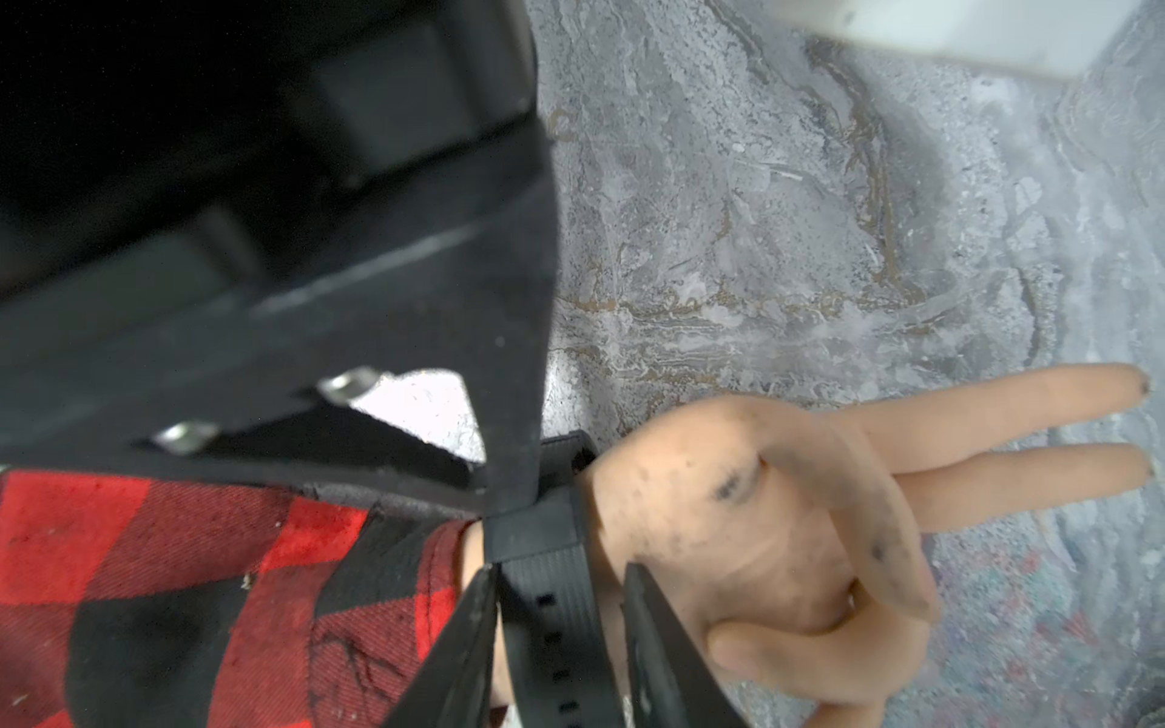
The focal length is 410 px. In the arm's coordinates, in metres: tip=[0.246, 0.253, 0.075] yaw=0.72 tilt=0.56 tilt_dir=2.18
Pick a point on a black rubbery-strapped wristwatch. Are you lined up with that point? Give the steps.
Black rubbery-strapped wristwatch: at (536, 539)
Going straight down, the gripper lands at: (567, 589)
Offset right in the image: about -0.007 m
Offset up in the image: about 0.012 m
Image right, in the arm's axes = (cos(yaw), sin(yaw)) = (cos(0.72), sin(0.72)) = (0.752, 0.659)
Image up, in the arm's axes = (-sin(yaw), cos(yaw)) = (-0.659, 0.752)
Move = offset right * image right + offset up * image up = -0.007 * (0.752, 0.659) + 0.012 * (-0.659, 0.752) = (-0.013, 0.004) m
Target = tip + move = (0.246, 0.253) + (-0.013, 0.004) = (0.233, 0.257) m
Distance to move = sqrt((-0.013)^2 + 0.004^2) = 0.014 m
Lined up (within 0.02 m)? 0.014 < 0.02, so yes
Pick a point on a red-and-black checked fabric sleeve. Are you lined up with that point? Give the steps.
Red-and-black checked fabric sleeve: at (196, 605)
Going straight down, the gripper lands at: (567, 589)
Offset right in the image: about -0.101 m
Offset up in the image: about -0.014 m
Image right, in the arm's axes = (cos(yaw), sin(yaw)) = (cos(0.72), sin(0.72)) = (0.752, 0.659)
Image up, in the arm's axes = (-sin(yaw), cos(yaw)) = (-0.659, 0.752)
Move = offset right * image right + offset up * image up = -0.101 * (0.752, 0.659) + (-0.014) * (-0.659, 0.752) = (-0.067, -0.077) m
Target = tip + move = (0.246, 0.253) + (-0.067, -0.077) = (0.179, 0.176) m
Distance to move = sqrt((-0.067)^2 + (-0.077)^2) = 0.102 m
Lined up (within 0.02 m)? 0.102 >= 0.02, so no
